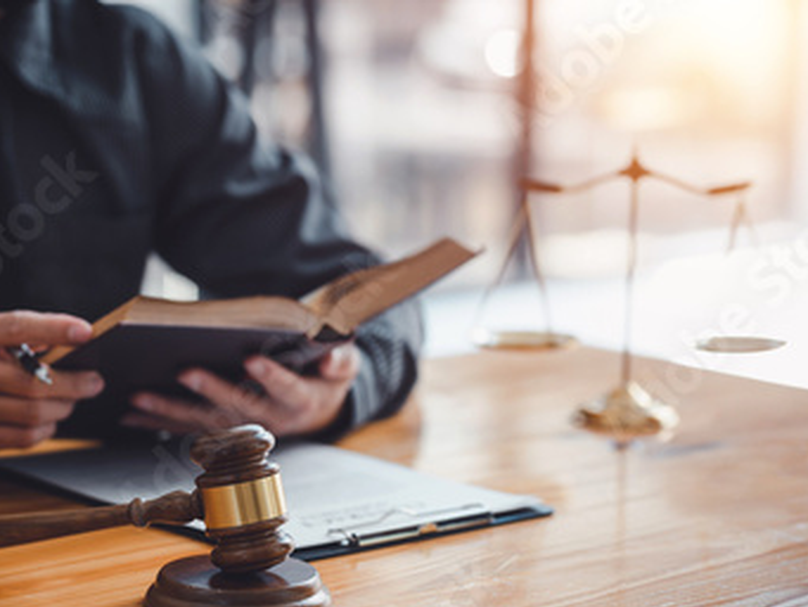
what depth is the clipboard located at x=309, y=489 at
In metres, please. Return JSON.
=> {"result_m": 1.119}
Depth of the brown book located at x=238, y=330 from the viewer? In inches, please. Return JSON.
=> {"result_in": 43.5}
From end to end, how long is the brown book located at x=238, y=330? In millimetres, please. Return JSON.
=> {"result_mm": 250}
